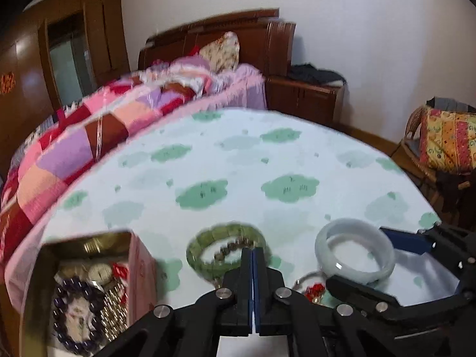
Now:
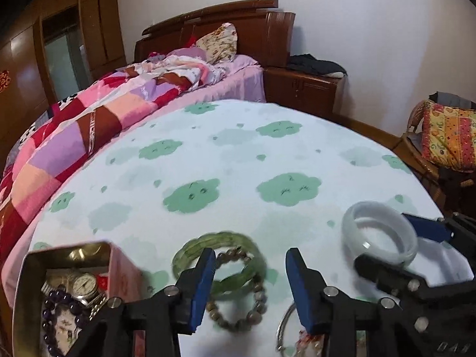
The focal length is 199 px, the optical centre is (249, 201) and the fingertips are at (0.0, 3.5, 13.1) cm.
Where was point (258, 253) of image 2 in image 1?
[264, 242]
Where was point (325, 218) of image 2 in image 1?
[323, 213]
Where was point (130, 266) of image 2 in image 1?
[148, 255]
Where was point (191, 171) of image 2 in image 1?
[200, 172]
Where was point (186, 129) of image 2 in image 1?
[193, 136]
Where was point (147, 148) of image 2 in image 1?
[157, 152]
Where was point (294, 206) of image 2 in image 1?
[295, 202]
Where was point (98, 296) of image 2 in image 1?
[114, 282]
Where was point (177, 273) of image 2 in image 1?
[190, 259]
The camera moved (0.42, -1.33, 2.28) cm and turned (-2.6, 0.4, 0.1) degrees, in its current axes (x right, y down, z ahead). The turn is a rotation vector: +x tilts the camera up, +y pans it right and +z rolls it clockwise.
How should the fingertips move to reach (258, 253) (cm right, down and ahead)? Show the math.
In image 1: (264, 242)
Lens distortion: too large to triangulate
Estimated depth ~ 16.1 cm
Right of the camera = (x - centre x) * depth / focal length = (258 - 249) * 16.1 / 199 = 0.7 cm
Down from the camera = (y - centre y) * depth / focal length = (253 - 201) * 16.1 / 199 = 4.2 cm
Offset = (right, down, depth) - fingertips = (0.7, 4.2, 16.1) - (0.0, 3.5, 13.1) = (0.7, 0.7, 3.0) cm
Between the fingers? no
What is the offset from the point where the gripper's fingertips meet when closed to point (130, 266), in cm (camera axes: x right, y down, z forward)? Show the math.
In image 1: (148, 255)
Lens distortion: too large to triangulate
Estimated depth ~ 13.6 cm
Right of the camera ~ -9.7 cm
Down from the camera ~ 5.3 cm
Offset = (right, down, depth) - fingertips = (-9.7, 5.3, 13.6) - (0.0, 3.5, 13.1) = (-9.7, 1.8, 0.5) cm
Between the fingers? no
